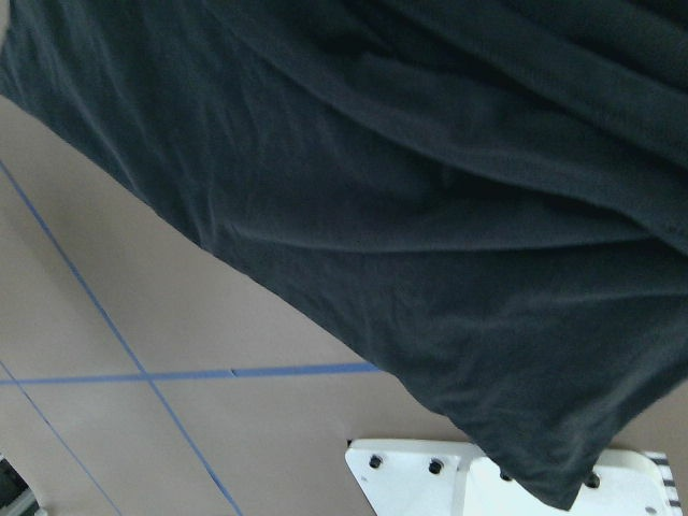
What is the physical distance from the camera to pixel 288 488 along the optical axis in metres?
0.578

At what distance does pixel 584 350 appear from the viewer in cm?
29.6

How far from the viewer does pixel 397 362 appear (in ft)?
1.221

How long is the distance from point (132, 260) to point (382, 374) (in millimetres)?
268

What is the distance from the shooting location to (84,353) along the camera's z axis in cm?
64.2

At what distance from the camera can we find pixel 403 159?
0.289 metres

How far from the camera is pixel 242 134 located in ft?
1.090

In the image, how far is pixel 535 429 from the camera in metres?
0.336

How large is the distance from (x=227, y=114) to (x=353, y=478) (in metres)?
0.377

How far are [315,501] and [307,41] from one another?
1.617ft

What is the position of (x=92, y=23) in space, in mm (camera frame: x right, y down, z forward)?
(-177, -164, 347)

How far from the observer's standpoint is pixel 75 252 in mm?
527

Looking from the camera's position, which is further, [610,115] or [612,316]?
[612,316]

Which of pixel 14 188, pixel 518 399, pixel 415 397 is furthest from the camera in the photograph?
pixel 14 188

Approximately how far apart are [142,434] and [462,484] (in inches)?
18.59

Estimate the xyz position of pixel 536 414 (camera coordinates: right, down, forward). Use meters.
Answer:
(0.127, 0.105, 0.330)

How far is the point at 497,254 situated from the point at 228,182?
19.4 cm

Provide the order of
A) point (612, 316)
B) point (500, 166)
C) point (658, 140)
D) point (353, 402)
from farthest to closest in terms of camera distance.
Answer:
1. point (353, 402)
2. point (612, 316)
3. point (500, 166)
4. point (658, 140)

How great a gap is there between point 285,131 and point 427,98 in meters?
0.096

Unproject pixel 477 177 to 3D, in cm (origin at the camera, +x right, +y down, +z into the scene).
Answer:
(7.3, -4.3, 27.5)

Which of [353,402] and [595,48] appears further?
[353,402]

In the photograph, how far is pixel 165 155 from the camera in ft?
1.245

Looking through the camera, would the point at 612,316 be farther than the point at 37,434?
No
